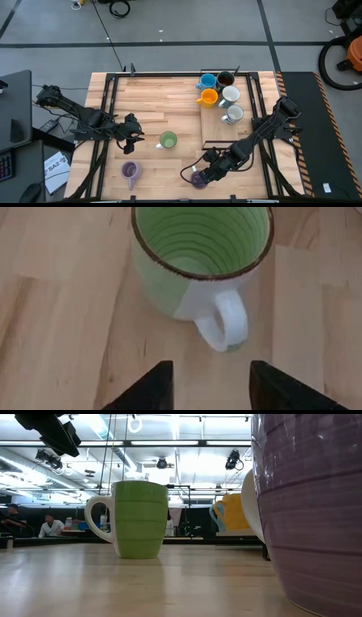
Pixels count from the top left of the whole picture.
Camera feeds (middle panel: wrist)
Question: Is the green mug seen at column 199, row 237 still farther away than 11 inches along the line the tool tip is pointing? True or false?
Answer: False.

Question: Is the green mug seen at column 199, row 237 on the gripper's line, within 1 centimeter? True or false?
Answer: False.

